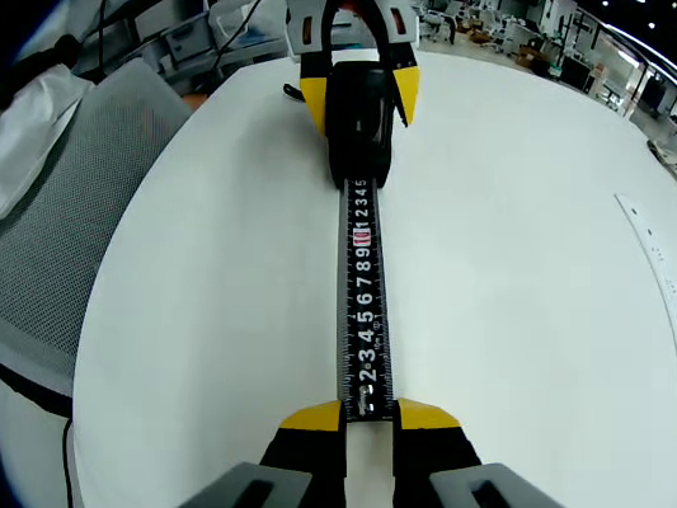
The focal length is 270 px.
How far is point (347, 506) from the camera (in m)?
0.100
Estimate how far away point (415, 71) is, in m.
0.155
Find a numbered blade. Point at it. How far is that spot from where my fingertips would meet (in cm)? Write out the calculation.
Where the fingertips would meet: at (379, 398), depth ≈ 12.5 cm
Numbered blade: at (365, 371), depth ≈ 12.1 cm
Ahead = object depth - fingertip depth = 12.1 - 12.5 = -0.4 cm
Right of the fingertips ≈ -0.7 cm
Down from the fingertips ≈ -1.7 cm
Straight-line distance = sqrt(ahead^2 + right^2 + down^2) = sqrt((-0.4)^2 + (-0.7)^2 + (-1.7)^2) = 1.9 cm
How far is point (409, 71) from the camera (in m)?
0.154
